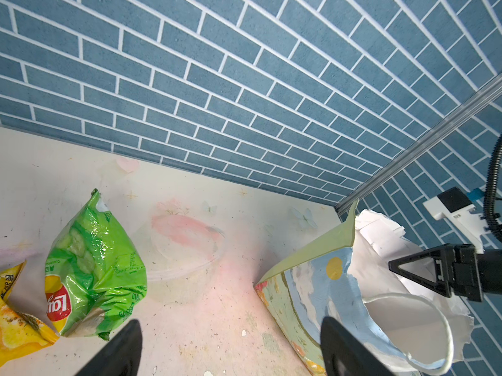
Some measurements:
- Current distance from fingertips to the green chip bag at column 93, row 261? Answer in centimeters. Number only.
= 24.2
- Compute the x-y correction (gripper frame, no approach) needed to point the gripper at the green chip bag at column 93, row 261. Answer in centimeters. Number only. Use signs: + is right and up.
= (-17.3, -9.3)
